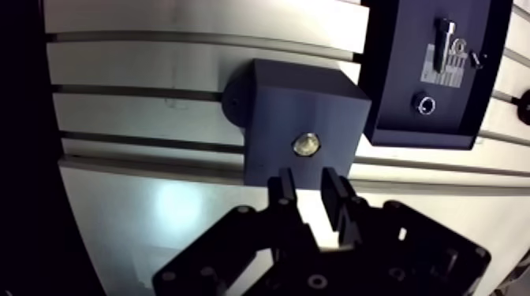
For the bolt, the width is 0.018 m.
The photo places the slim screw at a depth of 0.207 m.
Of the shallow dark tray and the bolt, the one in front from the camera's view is the bolt.
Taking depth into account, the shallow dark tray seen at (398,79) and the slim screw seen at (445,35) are 0.060 m apart.
